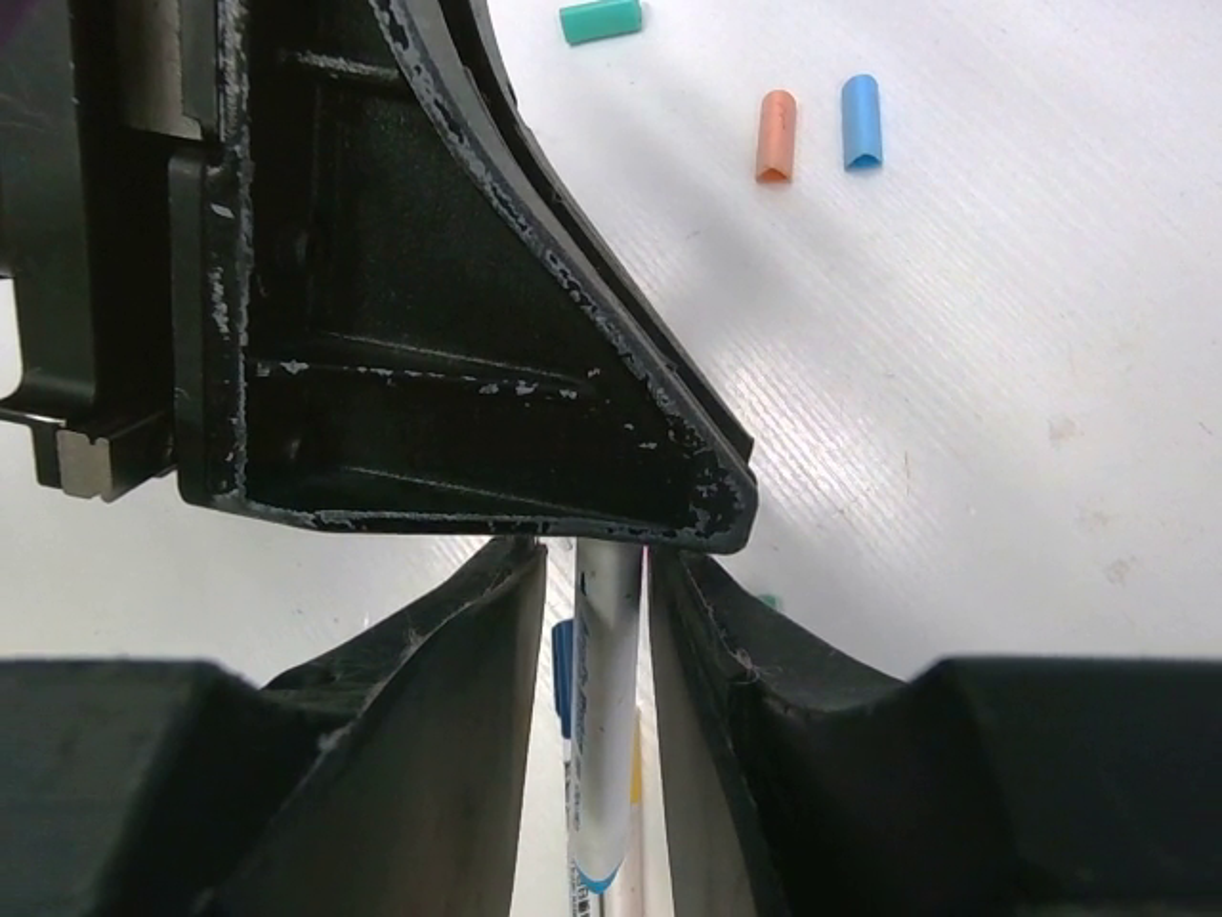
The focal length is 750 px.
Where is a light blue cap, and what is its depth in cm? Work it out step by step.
Position in the image: (860, 96)
Endpoints: (858, 75), (864, 166)
Apparent size = sqrt((864 - 858)^2 + (166 - 75)^2) = 91 px
True size ≈ 3.1 cm
Distance = focal length * true size / apparent size = 750 * 3.1 / 91 = 25.5 cm
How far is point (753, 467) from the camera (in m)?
0.26
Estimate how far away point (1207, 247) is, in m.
0.23
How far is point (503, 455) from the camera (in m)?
0.11
